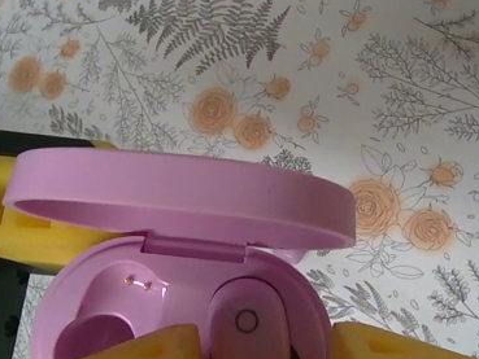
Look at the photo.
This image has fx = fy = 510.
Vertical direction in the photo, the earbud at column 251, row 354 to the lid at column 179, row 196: up.
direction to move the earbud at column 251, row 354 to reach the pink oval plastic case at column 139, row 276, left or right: left
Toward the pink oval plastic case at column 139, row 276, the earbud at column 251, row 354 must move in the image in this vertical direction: up.
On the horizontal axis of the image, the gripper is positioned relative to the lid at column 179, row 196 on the right.
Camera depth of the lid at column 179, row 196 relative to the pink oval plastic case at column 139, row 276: closer.
